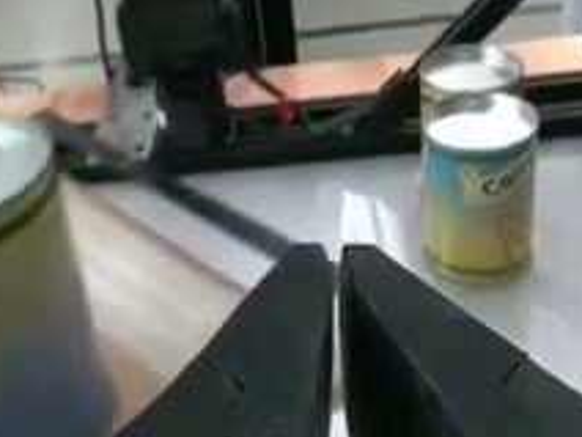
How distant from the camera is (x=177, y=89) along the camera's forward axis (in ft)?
2.202

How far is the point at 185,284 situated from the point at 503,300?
26.0 centimetres

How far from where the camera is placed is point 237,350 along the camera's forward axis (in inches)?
3.02

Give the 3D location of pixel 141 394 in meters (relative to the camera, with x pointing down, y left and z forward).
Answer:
(0.057, 0.050, 0.299)

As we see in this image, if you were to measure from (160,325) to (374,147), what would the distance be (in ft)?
1.270

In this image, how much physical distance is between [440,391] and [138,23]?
1.872ft

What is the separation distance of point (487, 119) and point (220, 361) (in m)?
0.472

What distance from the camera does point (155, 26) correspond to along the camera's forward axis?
610mm

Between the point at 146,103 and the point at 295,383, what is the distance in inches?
27.52

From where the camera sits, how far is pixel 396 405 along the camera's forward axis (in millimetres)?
79

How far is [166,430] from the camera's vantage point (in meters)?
0.064

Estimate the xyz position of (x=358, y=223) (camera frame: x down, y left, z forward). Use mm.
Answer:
(3, -45, 617)

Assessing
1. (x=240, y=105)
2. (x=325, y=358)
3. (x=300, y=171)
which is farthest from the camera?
(x=240, y=105)

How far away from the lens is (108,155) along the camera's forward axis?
27.22 inches

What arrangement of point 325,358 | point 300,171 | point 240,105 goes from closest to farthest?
point 325,358
point 300,171
point 240,105

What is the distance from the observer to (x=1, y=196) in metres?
0.223

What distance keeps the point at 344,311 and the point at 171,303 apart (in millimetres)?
247

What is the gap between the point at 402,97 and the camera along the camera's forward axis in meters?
0.671

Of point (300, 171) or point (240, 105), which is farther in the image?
point (240, 105)

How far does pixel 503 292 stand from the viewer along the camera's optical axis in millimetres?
545

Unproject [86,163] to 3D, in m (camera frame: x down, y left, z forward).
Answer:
(-0.043, 0.160, 0.690)
